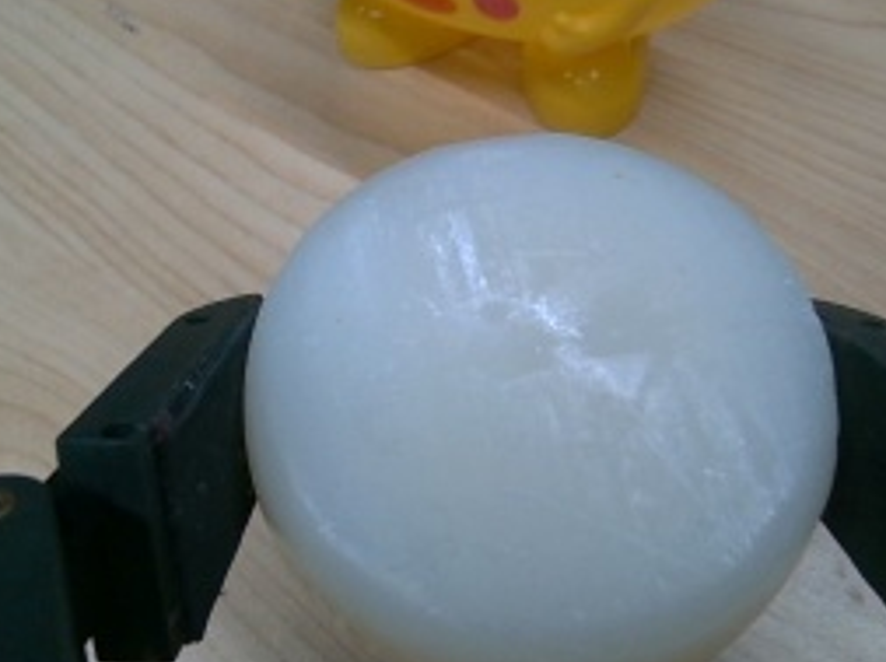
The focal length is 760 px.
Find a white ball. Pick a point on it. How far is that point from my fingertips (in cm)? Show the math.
Where the fingertips would meet: at (521, 362), depth ≈ 11.2 cm
White ball: at (541, 415), depth ≈ 7.3 cm
Ahead = object depth - fingertip depth = 7.3 - 11.2 = -3.9 cm
Right of the fingertips ≈ -0.1 cm
Down from the fingertips ≈ 0.3 cm
Distance = sqrt(ahead^2 + right^2 + down^2) = sqrt((-3.9)^2 + (-0.1)^2 + 0.3^2) = 3.9 cm
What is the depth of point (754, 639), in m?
0.129
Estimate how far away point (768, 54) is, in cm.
20.3
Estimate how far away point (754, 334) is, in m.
0.078
